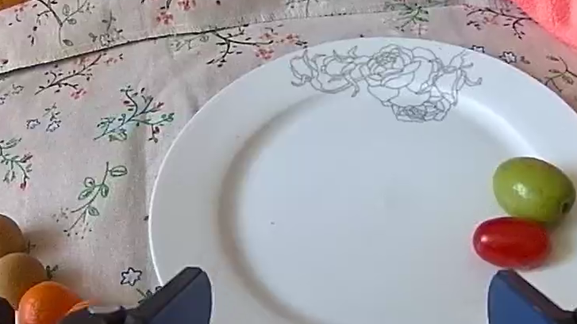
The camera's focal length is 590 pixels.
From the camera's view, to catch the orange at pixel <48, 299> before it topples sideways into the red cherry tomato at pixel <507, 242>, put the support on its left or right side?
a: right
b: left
a: right
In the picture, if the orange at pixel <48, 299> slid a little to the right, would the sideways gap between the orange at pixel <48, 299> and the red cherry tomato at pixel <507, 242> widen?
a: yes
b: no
b: no
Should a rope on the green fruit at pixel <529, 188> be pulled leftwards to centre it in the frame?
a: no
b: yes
b: yes
